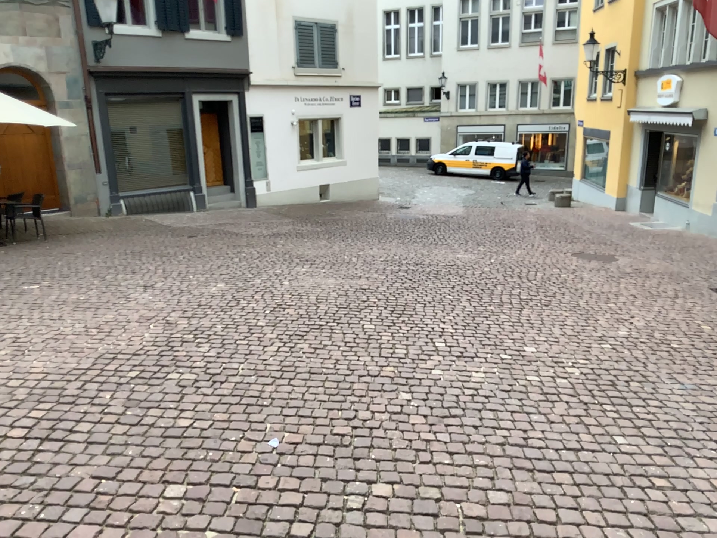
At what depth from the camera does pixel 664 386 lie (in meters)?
4.30

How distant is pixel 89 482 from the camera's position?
2.69 m

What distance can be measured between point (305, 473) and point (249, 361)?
1646 mm

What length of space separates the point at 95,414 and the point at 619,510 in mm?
2761

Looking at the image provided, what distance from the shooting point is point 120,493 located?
2613mm

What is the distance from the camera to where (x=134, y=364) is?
4195 millimetres

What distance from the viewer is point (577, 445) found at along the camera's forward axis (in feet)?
10.7

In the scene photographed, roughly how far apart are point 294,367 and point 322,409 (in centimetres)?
75

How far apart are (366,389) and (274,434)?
886mm

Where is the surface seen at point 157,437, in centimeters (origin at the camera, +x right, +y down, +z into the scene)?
(-104, 89, 314)

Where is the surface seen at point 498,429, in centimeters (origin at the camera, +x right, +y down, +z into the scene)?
(85, 93, 344)

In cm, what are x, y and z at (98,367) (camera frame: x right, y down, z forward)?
(-177, 68, 412)

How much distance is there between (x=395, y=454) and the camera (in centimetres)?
309

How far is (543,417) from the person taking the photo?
3.62m

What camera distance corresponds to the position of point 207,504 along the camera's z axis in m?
2.56

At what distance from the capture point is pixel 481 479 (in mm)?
2881
